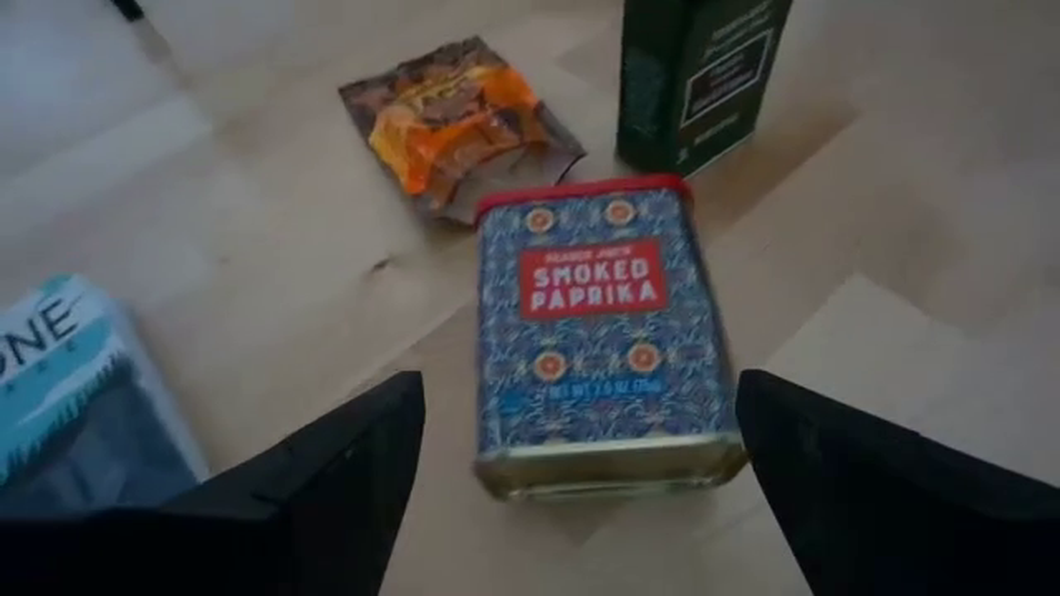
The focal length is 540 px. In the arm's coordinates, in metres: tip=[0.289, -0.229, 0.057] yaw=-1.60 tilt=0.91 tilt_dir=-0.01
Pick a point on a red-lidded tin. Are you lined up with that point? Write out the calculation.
Red-lidded tin: at (608, 419)
Where the gripper would land if lowered straight down: (579, 418)
Offset right in the image ~ 0.007 m
Offset up in the image ~ 0.000 m
Image right, in the arm's axes = (cos(yaw), sin(yaw)) = (cos(-1.60), sin(-1.60)) = (-0.029, -1.000)
Image up, in the arm's axes = (-sin(yaw), cos(yaw)) = (1.000, -0.029)
Move = offset right * image right + offset up * image up = 0.007 * (-0.029, -1.000) + 0.000 * (1.000, -0.029) = (0.000, -0.007) m
Target = tip + move = (0.289, -0.229) + (0.000, -0.007) = (0.289, -0.236) m
Length of the move = sqrt(0.000**2 + (-0.007)**2) = 0.007 m
Lined up (within 0.02 m)? 0.007 < 0.02, so yes
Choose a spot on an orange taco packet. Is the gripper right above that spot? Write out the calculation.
Orange taco packet: at (469, 139)
Where the gripper would land if lowered straight down: (579, 418)
Offset right in the image ~ -0.037 m
Offset up in the image ~ 0.125 m
Image right, in the arm's axes = (cos(yaw), sin(yaw)) = (cos(-1.60), sin(-1.60)) = (-0.029, -1.000)
Image up, in the arm's axes = (-sin(yaw), cos(yaw)) = (1.000, -0.029)
Move = offset right * image right + offset up * image up = -0.037 * (-0.029, -1.000) + 0.125 * (1.000, -0.029) = (0.126, 0.033) m
Target = tip + move = (0.289, -0.229) + (0.126, 0.033) = (0.415, -0.196) m
Length of the move = sqrt(0.126**2 + 0.033**2) = 0.130 m
Lined up (within 0.02 m)? 0.130 >= 0.02, so no
